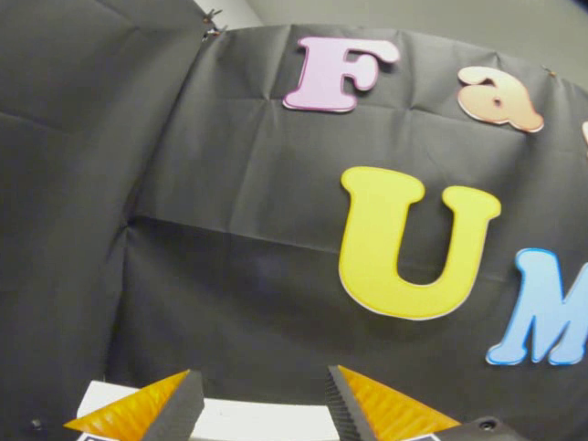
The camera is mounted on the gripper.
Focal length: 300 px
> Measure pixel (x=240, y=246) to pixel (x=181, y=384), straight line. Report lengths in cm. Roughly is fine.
54 centimetres.
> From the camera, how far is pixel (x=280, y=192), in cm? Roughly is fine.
68 centimetres.
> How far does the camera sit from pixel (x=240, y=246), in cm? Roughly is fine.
65 centimetres.
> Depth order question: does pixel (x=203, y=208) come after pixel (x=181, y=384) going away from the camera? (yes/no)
Yes.
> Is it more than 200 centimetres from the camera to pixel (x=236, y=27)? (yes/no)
No.
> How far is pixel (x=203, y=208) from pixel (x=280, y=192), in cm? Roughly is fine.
20 centimetres.
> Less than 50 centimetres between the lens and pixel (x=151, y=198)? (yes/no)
No.
